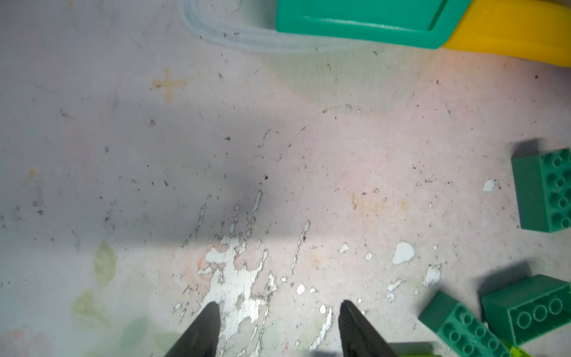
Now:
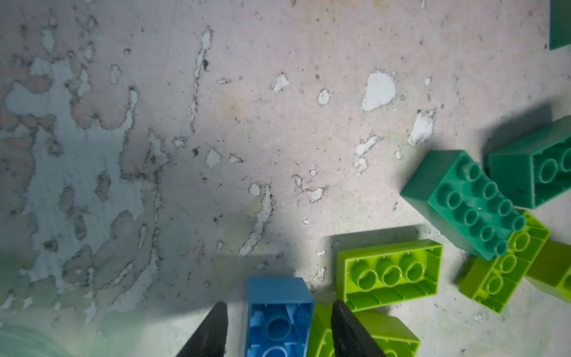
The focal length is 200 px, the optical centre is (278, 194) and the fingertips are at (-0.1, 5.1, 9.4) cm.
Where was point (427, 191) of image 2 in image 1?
[436, 325]
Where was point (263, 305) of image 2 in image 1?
out of view
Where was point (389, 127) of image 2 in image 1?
[410, 274]
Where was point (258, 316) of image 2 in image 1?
out of view
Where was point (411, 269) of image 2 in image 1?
out of view
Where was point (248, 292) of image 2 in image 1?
out of view
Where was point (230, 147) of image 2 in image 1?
[311, 283]
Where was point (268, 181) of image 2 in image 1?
[331, 304]
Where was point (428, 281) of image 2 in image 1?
out of view
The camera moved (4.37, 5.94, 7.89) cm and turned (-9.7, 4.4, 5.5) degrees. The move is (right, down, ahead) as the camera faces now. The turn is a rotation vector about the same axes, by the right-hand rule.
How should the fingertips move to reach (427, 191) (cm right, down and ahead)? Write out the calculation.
Same point in image 1: (436, 325)
Lens distortion: small, but non-square pixels can throw off triangulation
Estimated depth ≈ 10.9 cm
Right of the camera = (x - centre x) · depth / focal length = (427 - 278) · 10.9 / 200 = 8.1 cm
Down from the camera = (y - centre y) · depth / focal length = (191 - 194) · 10.9 / 200 = -0.2 cm
Offset = (right, down, depth) - fingertips = (8.1, -0.2, 10.9) - (-0.1, 5.1, 9.4) = (8.2, -5.3, 1.5) cm
Between the fingers? no
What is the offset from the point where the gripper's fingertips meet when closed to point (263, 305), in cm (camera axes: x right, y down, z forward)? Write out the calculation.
Same point in image 1: out of view, so can't triangulate
Estimated depth ≈ 9.7 cm
Right of the camera ≈ -0.7 cm
Down from the camera ≈ 5.0 cm
Offset = (right, down, depth) - fingertips = (-0.7, 5.0, 9.7) - (-0.1, 5.1, 9.4) = (-0.6, -0.1, 0.3) cm
Between the fingers? yes
